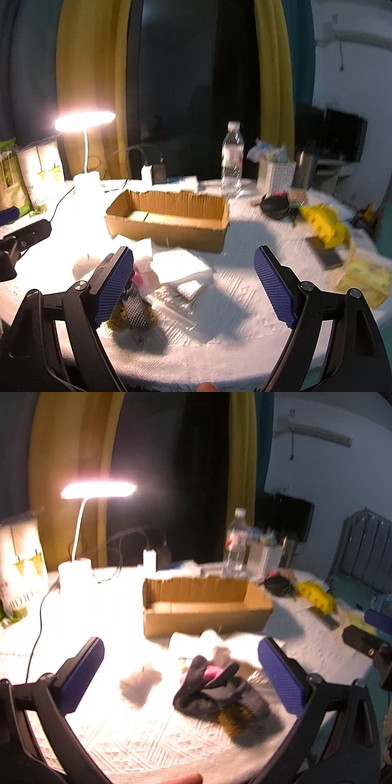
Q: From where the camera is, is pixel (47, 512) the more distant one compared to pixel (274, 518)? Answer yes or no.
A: no
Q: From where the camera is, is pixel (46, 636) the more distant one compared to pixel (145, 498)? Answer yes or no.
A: no
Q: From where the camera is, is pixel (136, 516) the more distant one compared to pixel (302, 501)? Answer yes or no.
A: no
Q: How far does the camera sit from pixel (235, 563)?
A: 22.3 inches
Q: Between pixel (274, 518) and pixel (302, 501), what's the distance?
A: 15.5 inches
